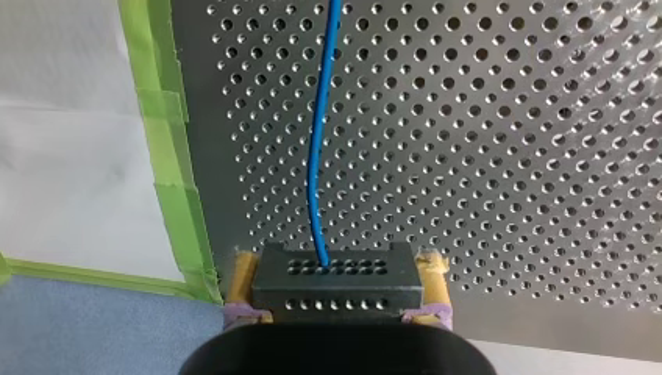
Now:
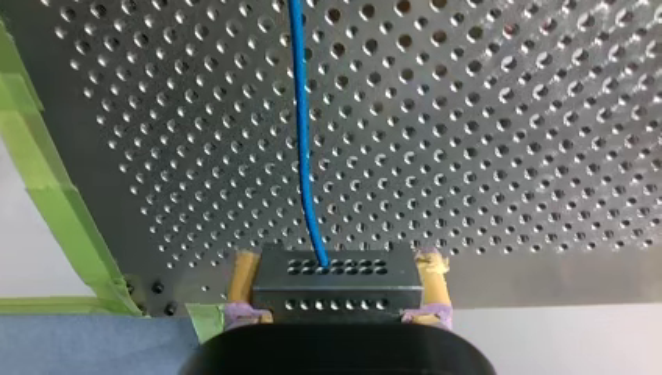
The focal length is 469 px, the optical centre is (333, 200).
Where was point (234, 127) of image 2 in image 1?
[344, 157]
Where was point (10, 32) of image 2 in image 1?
[179, 59]
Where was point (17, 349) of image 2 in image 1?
[100, 319]
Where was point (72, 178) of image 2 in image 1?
[195, 181]
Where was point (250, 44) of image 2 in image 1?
[374, 94]
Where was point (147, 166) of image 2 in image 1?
[262, 179]
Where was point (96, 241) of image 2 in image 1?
[200, 235]
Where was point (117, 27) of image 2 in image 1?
[269, 67]
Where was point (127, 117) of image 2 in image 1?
[256, 138]
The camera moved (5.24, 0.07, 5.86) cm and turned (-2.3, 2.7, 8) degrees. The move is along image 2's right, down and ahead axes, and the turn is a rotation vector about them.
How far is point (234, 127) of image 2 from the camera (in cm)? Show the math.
Match in image 1: (344, 157)
Lens distortion: small
With the camera's turn undone = (344, 157) rotated by (2.3, -2.7, -8) degrees = (315, 138)
Disparity in x = 315 − 234 = 81 px
Pixels from centre = 315 − 333 = -18 px
Depth = (focal length × move right − pixels from centre × move ahead) ÷ disparity = (469 × 5.24 − (-18) × 5.86) ÷ 81 = (2457.56 − (-105.48)) ÷ 81 = 2563.04 ÷ 81 = 31.6 cm
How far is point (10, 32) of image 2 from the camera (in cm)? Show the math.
Match in image 1: (179, 59)
Lens distortion: small
With the camera's turn undone = (179, 59) rotated by (2.3, -2.7, -8) degrees = (132, 61)
Disparity in x = 132 − 10 = 122 px
Pixels from centre = 132 − 333 = -201 px
Depth = (focal length × move right − pixels from centre × move ahead) ÷ disparity = (469 × 5.24 − (-201) × 5.86) ÷ 122 = (2457.56 − (-1177.86)) ÷ 122 = 3635.42 ÷ 122 = 29.8 cm
